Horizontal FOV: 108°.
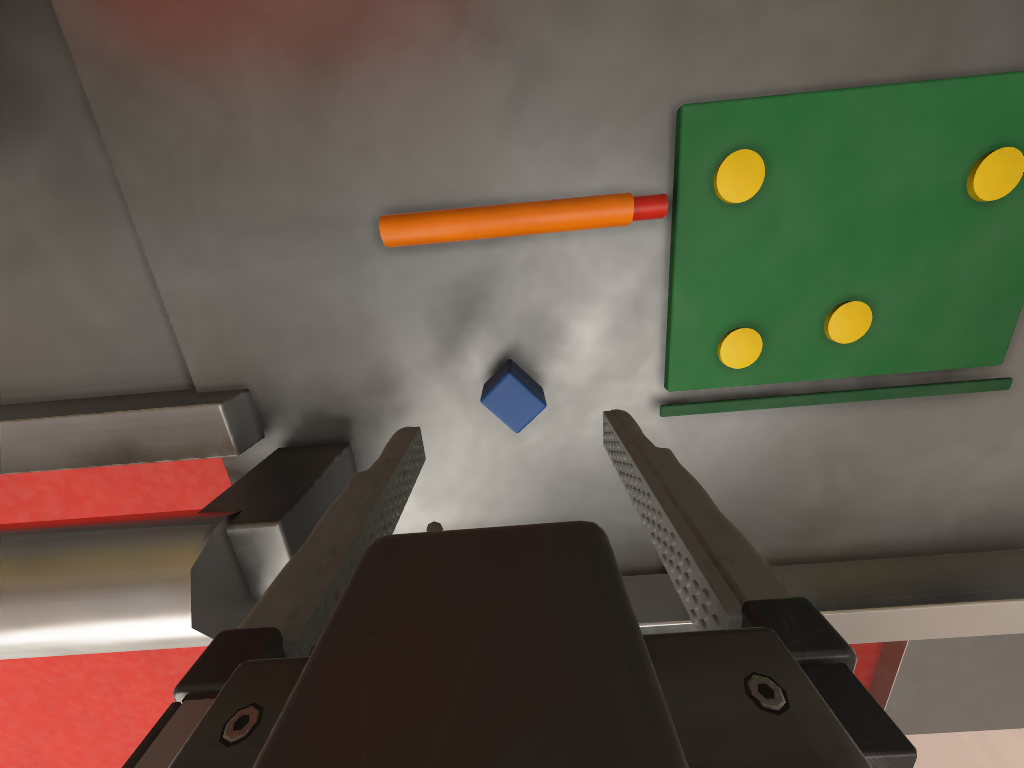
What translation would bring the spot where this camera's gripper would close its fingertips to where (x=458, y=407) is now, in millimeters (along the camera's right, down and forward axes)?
(-35, -8, 72)

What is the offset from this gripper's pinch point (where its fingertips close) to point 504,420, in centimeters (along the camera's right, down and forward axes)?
(-0.4, -0.3, 4.2)

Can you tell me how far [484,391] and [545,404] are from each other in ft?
0.117

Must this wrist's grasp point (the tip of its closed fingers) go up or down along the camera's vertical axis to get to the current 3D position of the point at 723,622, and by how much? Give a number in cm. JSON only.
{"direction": "down", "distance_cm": 2.2}

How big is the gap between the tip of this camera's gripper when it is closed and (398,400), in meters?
0.102

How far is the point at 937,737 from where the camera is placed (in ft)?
4.257

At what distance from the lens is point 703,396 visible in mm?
237

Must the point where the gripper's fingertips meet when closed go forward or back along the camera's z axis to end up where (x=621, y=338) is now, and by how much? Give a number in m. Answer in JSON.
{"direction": "forward", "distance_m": 0.058}

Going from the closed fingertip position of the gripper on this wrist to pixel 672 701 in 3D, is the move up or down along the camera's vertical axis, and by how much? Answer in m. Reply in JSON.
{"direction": "down", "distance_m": 0.017}

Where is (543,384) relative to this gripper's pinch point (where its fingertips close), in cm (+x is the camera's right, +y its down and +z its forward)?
(2.0, -2.3, 6.7)

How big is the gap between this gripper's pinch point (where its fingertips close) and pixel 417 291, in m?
0.106

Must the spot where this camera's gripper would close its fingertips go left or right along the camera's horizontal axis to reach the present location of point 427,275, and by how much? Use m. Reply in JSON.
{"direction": "left", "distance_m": 0.049}

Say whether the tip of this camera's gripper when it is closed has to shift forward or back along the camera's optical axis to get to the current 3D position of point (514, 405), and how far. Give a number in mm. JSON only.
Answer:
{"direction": "forward", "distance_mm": 39}

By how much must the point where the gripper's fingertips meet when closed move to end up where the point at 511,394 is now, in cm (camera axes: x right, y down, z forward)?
(0.0, -1.7, 3.7)

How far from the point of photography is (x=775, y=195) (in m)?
0.193

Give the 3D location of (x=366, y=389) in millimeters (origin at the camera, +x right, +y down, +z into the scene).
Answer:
(-92, 3, 235)

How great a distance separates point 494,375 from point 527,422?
36 mm

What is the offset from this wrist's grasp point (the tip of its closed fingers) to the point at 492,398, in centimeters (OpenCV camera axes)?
(-1.1, -1.5, 3.8)

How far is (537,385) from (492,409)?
3.5 centimetres

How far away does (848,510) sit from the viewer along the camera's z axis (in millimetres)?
264
